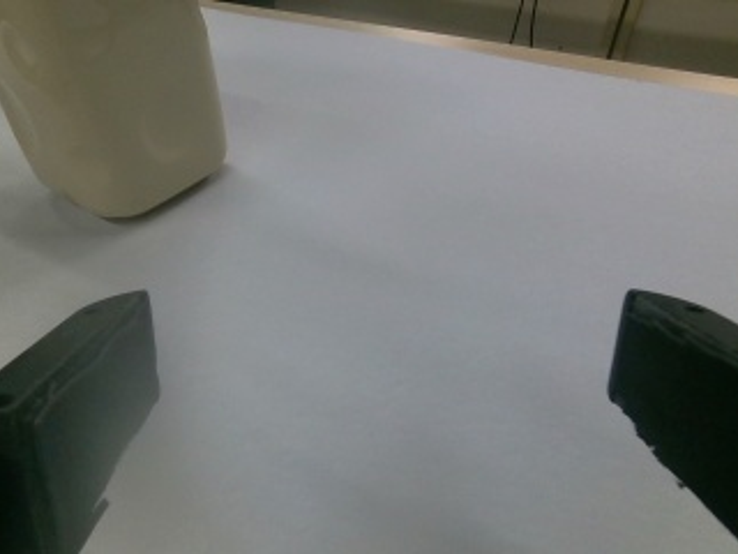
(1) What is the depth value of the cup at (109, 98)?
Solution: Approximately 7.6 in
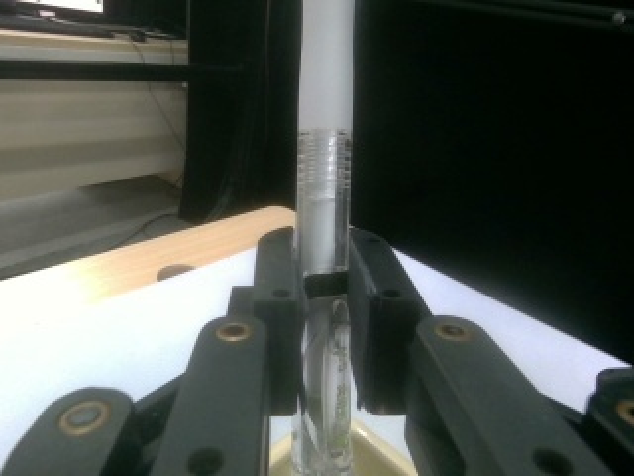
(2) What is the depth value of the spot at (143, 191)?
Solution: Approximately 81.2 in
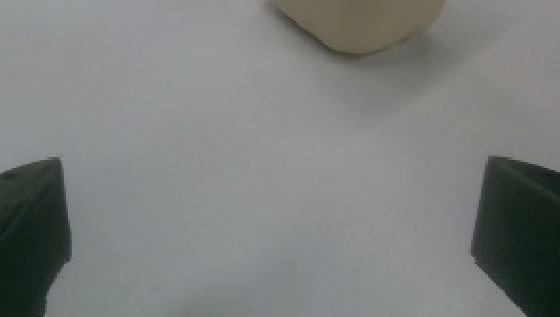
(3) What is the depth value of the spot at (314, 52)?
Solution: Approximately 9.9 in
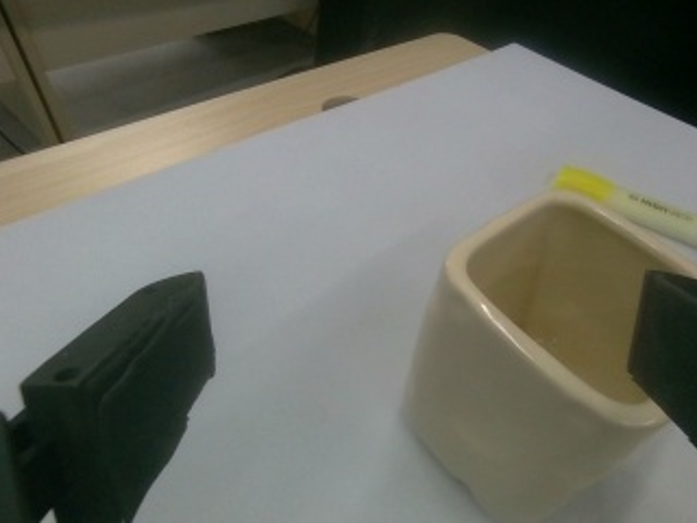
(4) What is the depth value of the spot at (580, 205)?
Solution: Approximately 7.1 in
